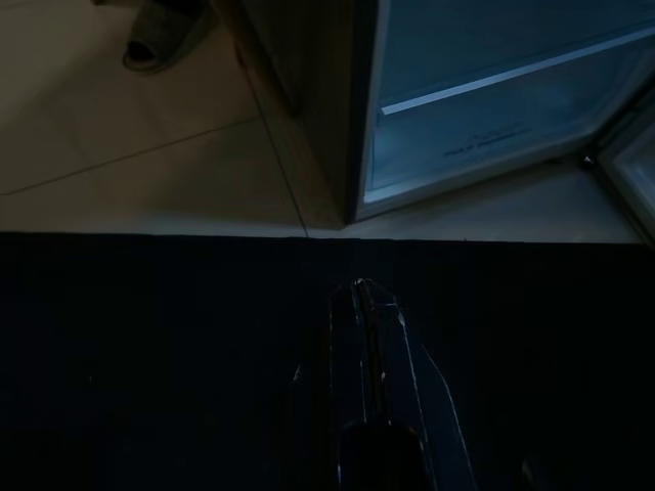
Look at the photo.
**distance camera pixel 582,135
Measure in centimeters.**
~75.9 cm

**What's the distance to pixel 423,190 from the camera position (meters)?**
~0.732 m

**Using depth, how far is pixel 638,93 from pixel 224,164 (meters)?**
~0.736 m

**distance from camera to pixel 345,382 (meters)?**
~0.072 m

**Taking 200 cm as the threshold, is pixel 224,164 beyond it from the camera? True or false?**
false

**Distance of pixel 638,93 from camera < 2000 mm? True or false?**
true

